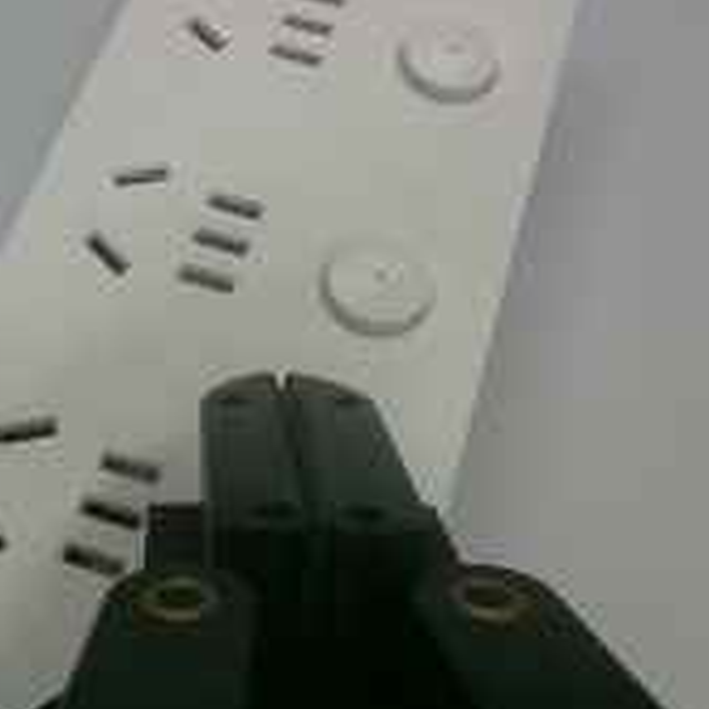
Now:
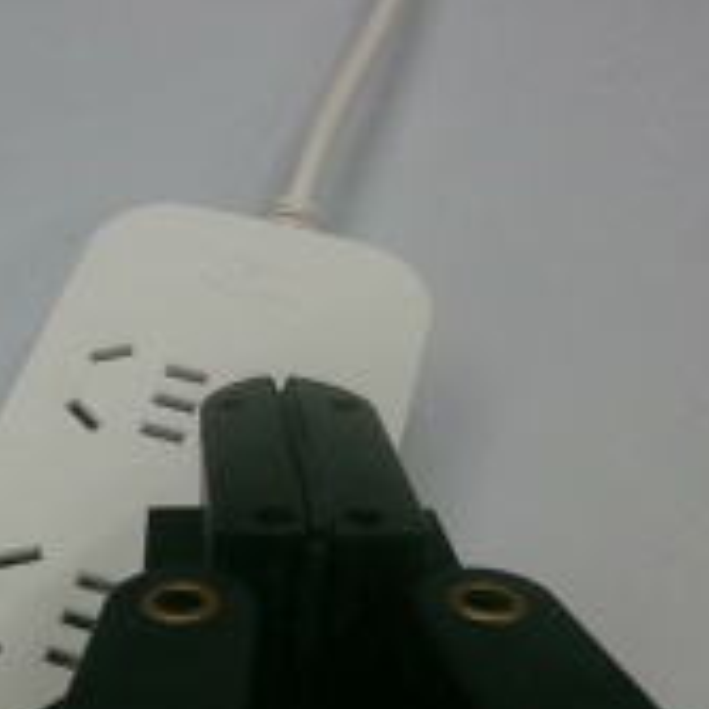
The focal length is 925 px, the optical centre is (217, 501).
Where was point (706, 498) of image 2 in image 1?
out of view
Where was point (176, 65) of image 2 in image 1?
out of view
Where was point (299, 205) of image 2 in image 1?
out of view
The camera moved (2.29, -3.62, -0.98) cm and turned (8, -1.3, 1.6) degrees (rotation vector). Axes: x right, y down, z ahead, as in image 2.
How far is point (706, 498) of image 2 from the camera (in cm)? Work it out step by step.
In image 1: out of view, so can't triangulate
Depth by eye ≈ 18.5 cm
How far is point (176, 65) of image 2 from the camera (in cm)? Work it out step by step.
In image 1: out of view, so can't triangulate
Depth by eye ≈ 25.6 cm
